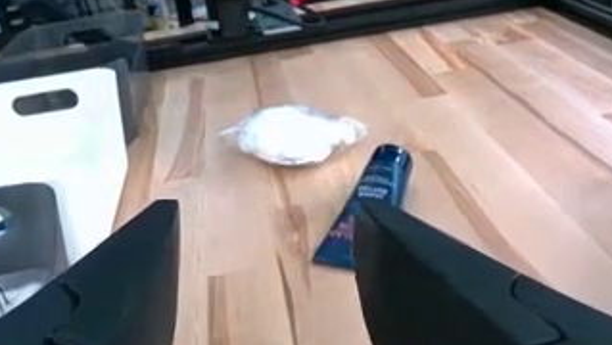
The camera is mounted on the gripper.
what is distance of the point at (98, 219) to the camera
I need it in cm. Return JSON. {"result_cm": 40.3}
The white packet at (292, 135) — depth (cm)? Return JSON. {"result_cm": 50.2}
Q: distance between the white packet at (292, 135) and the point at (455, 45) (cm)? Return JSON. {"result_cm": 27.6}
